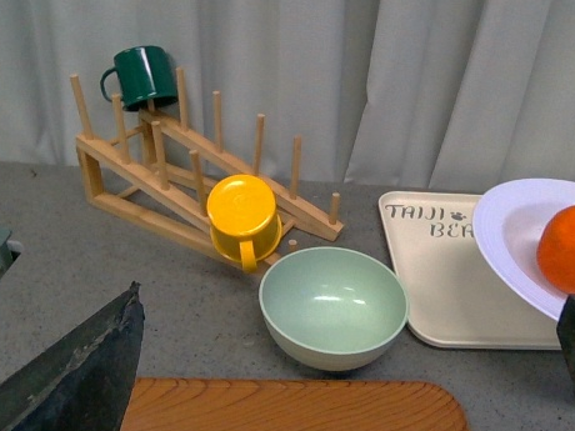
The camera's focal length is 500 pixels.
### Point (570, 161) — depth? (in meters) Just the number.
0.70

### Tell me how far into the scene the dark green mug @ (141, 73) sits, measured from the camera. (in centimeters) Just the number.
64

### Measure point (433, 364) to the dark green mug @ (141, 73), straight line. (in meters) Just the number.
0.49

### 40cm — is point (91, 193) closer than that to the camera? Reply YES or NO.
NO

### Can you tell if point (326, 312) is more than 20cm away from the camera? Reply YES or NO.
YES

